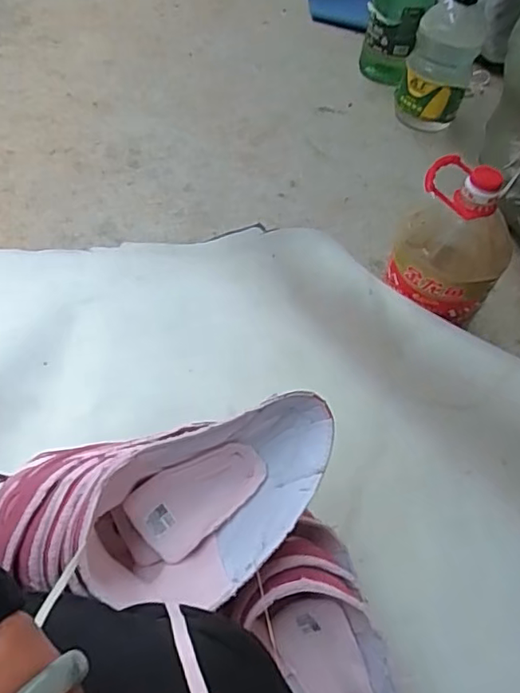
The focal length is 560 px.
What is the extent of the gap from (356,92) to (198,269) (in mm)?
809

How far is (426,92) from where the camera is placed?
1.334 m

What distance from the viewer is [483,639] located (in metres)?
0.746

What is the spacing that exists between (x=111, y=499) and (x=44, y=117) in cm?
108.9

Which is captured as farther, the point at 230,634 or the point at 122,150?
the point at 122,150

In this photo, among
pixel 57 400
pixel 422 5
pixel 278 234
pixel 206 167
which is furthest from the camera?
pixel 422 5

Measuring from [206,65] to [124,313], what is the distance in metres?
0.903

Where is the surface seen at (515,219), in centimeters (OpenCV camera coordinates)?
(50.1, -25.0, 108.7)

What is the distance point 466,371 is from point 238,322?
37.3cm

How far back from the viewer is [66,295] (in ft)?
3.183

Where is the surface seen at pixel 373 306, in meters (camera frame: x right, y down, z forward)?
(0.170, -0.061, 0.840)

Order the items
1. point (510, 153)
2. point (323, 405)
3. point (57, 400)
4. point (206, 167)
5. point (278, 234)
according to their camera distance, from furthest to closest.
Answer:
point (206, 167) → point (510, 153) → point (278, 234) → point (57, 400) → point (323, 405)

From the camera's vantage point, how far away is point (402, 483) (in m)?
0.831

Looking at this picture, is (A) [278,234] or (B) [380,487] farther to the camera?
(A) [278,234]

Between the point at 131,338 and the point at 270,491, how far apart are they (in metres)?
0.478

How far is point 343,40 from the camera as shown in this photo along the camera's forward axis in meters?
1.626

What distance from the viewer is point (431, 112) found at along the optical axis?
1359mm

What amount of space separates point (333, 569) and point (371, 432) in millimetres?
301

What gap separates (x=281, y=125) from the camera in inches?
52.19

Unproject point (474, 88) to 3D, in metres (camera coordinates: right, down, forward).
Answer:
(0.599, -0.719, 1.516)

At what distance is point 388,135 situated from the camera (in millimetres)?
1316

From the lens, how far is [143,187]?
3.866ft

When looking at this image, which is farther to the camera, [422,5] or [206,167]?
[422,5]
